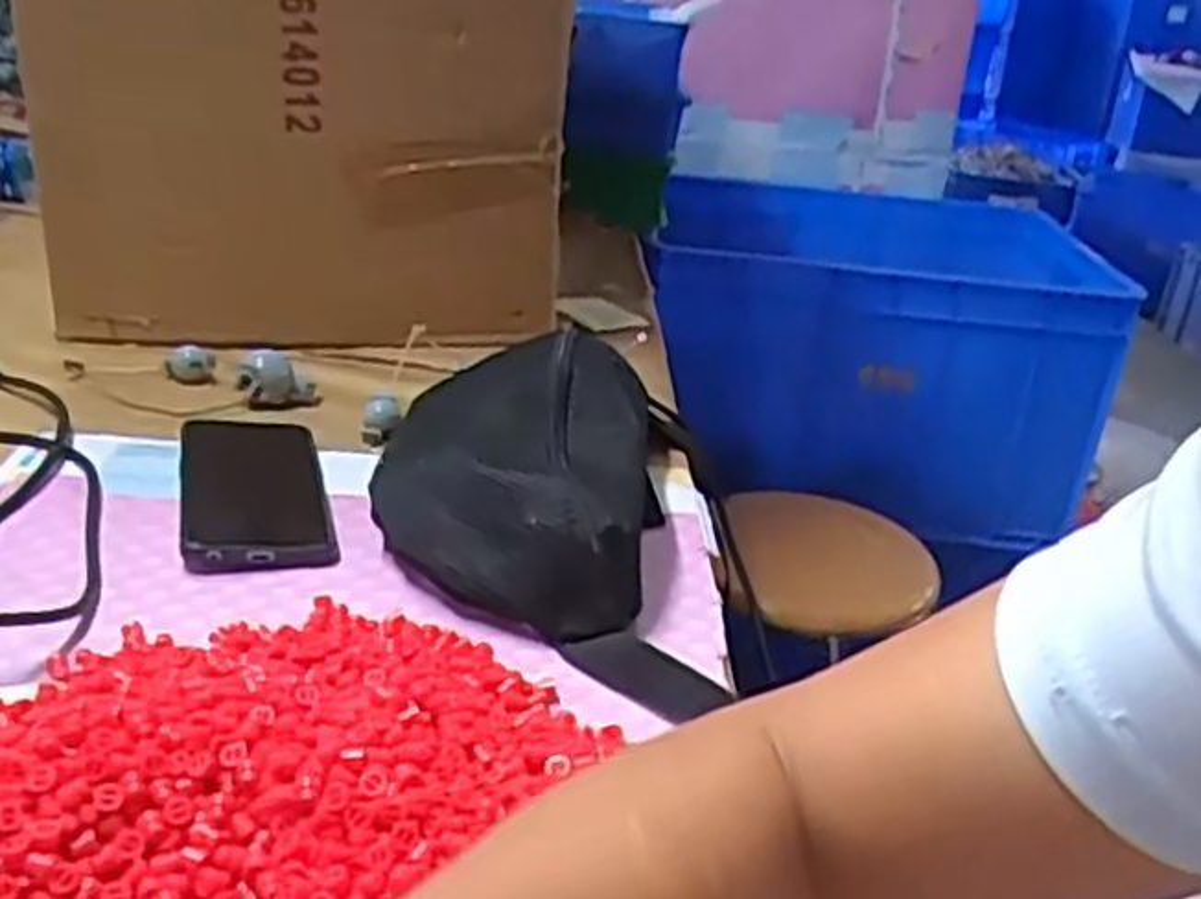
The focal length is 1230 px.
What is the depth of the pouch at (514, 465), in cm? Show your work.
Edge pixels: (557, 329), (557, 643)
True size ~ 16.7 cm
Apparent size = 643 - 329 = 314 px
Depth = focal length * true size / apparent size = 1230 * 16.7 / 314 = 65.4 cm
